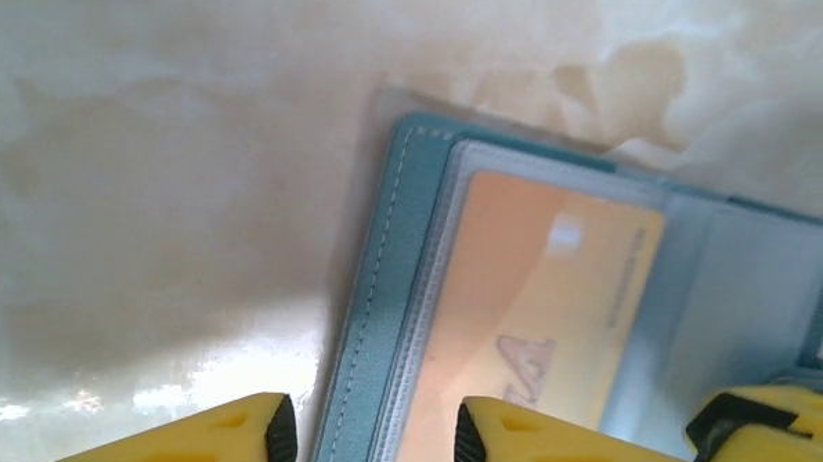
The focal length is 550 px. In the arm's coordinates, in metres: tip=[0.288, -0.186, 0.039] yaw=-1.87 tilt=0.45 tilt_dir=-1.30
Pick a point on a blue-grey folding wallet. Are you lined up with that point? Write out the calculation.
Blue-grey folding wallet: pixel (378, 302)
Spot straight below the gripper: (335, 363)
Gap right in the picture ~ 0.009 m
Gap up in the picture ~ 0.012 m
Picture right, in the arm's axes = (cos(yaw), sin(yaw)) = (cos(-1.87), sin(-1.87)) = (-0.295, -0.956)
Picture up, in the arm's axes = (-sin(yaw), cos(yaw)) = (0.956, -0.295)
Move = gap right * picture right + gap up * picture up = 0.009 * (-0.295, -0.956) + 0.012 * (0.956, -0.295) = (0.009, -0.012) m
Goal = tip + move = (0.288, -0.186) + (0.009, -0.012) = (0.297, -0.198) m
Distance to move = sqrt(0.009**2 + (-0.012)**2) = 0.015 m
Lined up (within 0.02 m)? 0.015 < 0.02, so yes
